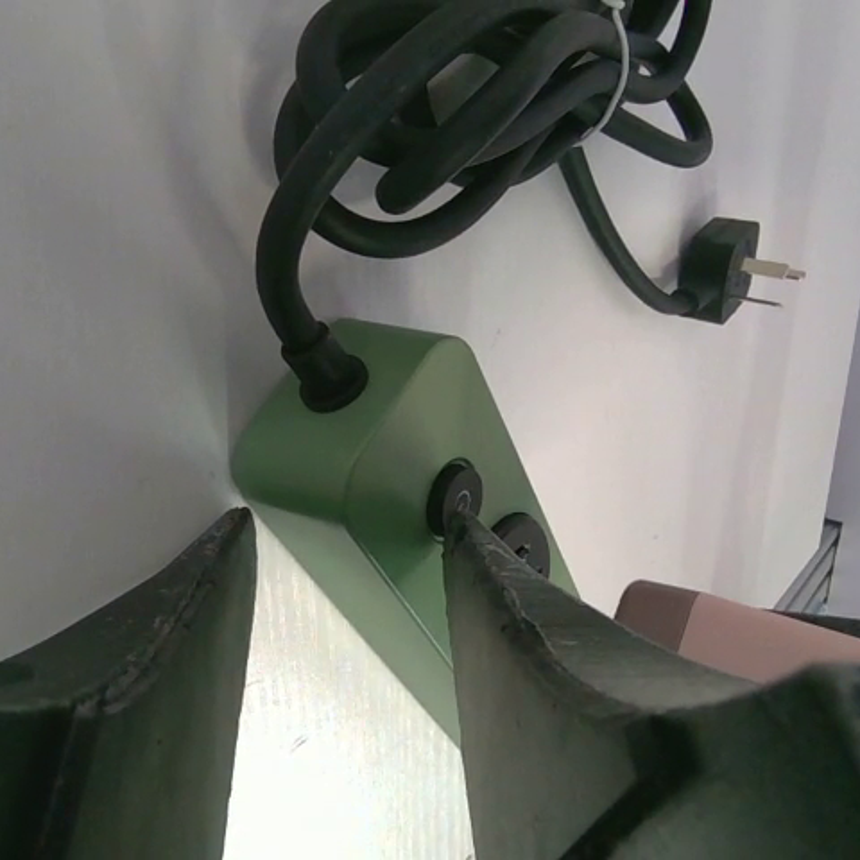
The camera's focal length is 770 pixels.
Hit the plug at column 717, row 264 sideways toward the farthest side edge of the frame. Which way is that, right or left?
left
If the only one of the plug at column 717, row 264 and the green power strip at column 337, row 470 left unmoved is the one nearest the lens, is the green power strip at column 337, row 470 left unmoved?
yes
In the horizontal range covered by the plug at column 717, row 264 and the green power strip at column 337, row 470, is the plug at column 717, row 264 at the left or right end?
right
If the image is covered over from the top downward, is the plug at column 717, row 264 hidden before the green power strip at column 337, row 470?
yes
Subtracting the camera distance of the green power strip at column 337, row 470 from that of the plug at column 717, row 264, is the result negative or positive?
positive
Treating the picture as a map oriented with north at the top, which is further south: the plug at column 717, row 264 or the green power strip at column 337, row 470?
the green power strip
